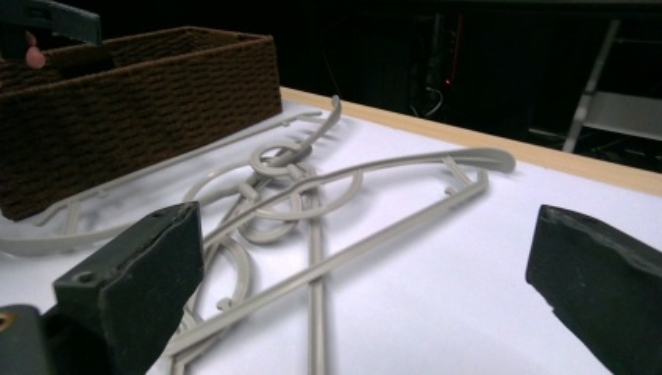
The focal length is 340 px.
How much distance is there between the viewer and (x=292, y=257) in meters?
0.29

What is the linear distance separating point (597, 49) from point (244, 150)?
1.47 meters

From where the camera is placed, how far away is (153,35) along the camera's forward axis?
61.2 centimetres

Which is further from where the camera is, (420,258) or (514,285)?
(420,258)

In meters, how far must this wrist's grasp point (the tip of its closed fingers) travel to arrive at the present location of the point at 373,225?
0.21

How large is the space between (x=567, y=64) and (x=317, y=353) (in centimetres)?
161.3

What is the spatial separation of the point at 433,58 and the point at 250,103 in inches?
55.55

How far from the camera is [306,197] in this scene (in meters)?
0.36

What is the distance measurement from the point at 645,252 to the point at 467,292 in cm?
19.7

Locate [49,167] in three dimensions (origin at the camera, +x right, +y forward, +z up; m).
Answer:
(-0.299, 0.357, 0.021)

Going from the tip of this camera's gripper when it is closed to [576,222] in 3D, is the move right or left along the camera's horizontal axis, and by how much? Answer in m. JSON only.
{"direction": "right", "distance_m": 0.049}

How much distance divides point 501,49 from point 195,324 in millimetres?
1515

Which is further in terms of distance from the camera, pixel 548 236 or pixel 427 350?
pixel 427 350

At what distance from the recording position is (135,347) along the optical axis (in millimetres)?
64

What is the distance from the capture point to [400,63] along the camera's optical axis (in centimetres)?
143.2

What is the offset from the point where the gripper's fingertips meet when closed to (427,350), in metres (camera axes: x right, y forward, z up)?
(0.053, 0.103, -0.098)

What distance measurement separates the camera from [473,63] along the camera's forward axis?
1.48 meters

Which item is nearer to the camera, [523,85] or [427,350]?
[427,350]

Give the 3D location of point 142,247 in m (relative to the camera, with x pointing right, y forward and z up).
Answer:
(-0.038, 0.068, -0.012)

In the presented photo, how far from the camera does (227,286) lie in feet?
0.89

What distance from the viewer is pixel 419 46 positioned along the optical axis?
1573 millimetres

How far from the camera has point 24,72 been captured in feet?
1.64

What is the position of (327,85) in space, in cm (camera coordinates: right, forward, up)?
(-1.6, 153.4, 46.2)

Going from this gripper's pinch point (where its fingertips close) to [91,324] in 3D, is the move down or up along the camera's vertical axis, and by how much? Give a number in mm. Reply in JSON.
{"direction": "down", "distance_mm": 17}

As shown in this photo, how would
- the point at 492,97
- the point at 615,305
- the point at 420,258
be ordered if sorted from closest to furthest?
the point at 615,305 < the point at 420,258 < the point at 492,97

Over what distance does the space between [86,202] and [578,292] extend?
45.5 cm

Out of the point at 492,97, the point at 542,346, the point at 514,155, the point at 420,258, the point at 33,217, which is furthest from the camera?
the point at 492,97
